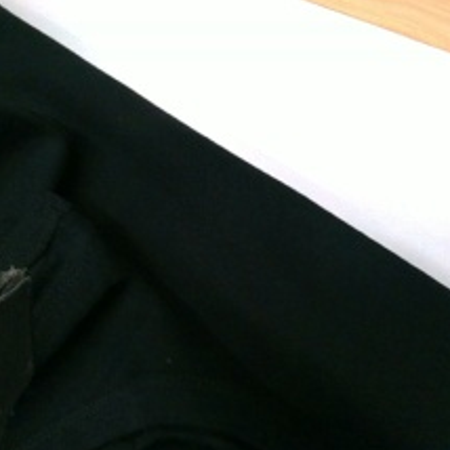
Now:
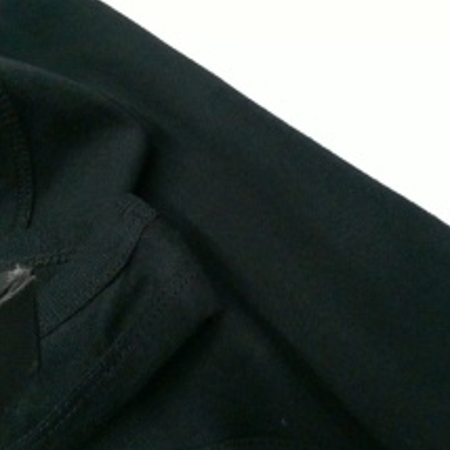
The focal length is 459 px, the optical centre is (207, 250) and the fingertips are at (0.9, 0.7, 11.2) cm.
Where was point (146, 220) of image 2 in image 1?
[61, 212]
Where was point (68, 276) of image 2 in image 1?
out of view
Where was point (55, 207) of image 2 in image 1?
out of view
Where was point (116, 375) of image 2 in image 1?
[38, 337]
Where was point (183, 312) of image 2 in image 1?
[92, 283]
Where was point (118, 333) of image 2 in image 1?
[37, 303]
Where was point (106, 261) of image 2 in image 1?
[29, 247]
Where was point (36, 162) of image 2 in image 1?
out of view
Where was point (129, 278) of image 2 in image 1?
[48, 259]
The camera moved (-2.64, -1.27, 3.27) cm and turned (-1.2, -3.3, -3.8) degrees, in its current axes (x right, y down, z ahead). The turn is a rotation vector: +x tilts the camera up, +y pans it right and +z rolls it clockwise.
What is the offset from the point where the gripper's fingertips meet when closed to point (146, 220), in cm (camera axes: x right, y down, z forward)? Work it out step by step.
In image 1: (61, 212)
Lens distortion: small
Corrected for the turn = (61, 212) rotated by (1.2, 3.3, 3.8) degrees = (92, 194)
Shift in x = 92 - 146 = -54 px
Pixels from centre = 92 - 207 = -115 px
Depth = (focal length * move right - pixels from centre * move ahead) / shift = (459 * (-2.64) - (-115) * 3.27) / (-54) = (-1211.76 - (-376.05)) / (-54) = -835.71 / (-54) = 15.5 cm
Right of the camera = (x - centre x) * depth / focal length = (146 - 207) * 15.5 / 459 = -2.1 cm
Down from the camera = (y - centre y) * depth / focal length = (220 - 250) * 15.5 / 459 = -1.0 cm
From the fingertips = (right, down, depth) - fingertips = (-2.1, -1.0, 15.5) - (0.9, 0.7, 11.2) = (-3.0, -1.7, 4.3) cm
If I closed now, would that point be between the fingertips? no
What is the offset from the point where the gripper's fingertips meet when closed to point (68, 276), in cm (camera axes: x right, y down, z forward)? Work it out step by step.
In image 1: out of view, so can't triangulate
Depth ~ 14.8 cm
Right of the camera = (x - centre x) * depth / focal length = (68 - 207) * 14.8 / 459 = -4.5 cm
Down from the camera = (y - centre y) * depth / focal length = (276 - 250) * 14.8 / 459 = 0.8 cm
From the fingertips = (right, down, depth) - fingertips = (-4.5, 0.8, 14.8) - (0.9, 0.7, 11.2) = (-5.4, 0.1, 3.6) cm
If I closed now, would that point be between the fingertips? no
